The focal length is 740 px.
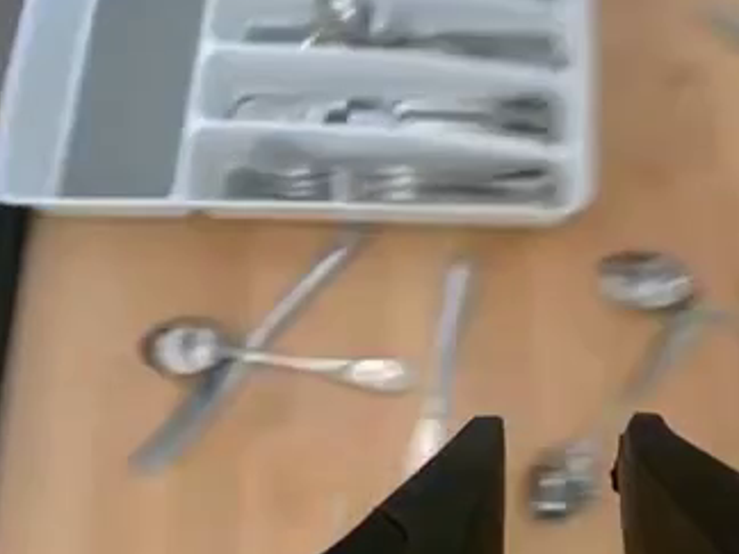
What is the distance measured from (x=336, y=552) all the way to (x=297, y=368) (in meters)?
0.433

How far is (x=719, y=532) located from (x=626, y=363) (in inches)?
16.59

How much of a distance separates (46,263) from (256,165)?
0.161m

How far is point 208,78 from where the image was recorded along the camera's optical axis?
0.539m

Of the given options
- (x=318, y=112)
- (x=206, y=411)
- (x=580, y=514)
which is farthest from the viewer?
(x=318, y=112)

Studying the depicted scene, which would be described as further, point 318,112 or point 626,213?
point 318,112

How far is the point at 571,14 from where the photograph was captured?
20.94 inches

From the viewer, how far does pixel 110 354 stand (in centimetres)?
52.0

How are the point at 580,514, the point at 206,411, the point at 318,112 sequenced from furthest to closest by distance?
the point at 318,112, the point at 206,411, the point at 580,514

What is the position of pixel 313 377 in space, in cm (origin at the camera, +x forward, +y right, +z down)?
(49.3, -3.4, 6.6)

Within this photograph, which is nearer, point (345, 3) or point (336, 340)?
point (336, 340)

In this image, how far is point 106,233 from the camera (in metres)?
0.552

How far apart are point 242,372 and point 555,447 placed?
0.209 meters

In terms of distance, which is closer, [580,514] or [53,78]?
[580,514]

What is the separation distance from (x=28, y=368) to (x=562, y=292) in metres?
0.355

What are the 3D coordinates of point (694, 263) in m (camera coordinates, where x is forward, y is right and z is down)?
(0.478, 0.222, -0.010)

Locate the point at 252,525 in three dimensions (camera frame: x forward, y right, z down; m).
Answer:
(0.466, -0.071, 0.154)

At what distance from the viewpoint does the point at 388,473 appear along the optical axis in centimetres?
46.3

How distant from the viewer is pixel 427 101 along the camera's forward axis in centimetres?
53.6

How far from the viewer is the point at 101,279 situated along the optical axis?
0.540 meters

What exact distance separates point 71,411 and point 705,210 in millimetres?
444

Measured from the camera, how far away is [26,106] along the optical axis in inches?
21.68

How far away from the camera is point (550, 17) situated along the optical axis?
542 mm
